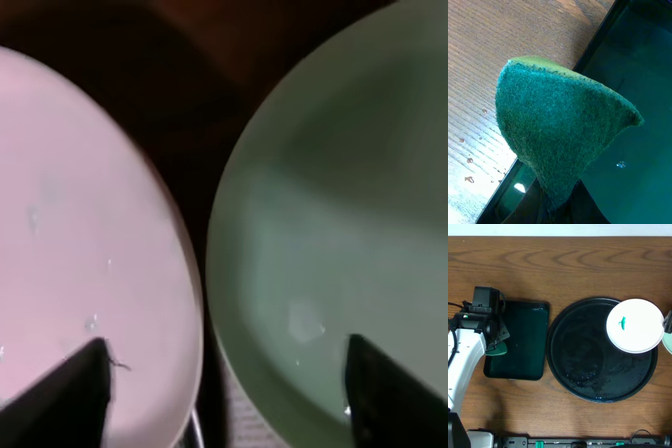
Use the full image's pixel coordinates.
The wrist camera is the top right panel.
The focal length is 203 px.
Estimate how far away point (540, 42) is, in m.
0.187
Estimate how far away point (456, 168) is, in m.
0.205
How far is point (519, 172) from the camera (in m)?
0.199
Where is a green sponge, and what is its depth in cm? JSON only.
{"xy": [555, 137], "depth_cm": 7.5}
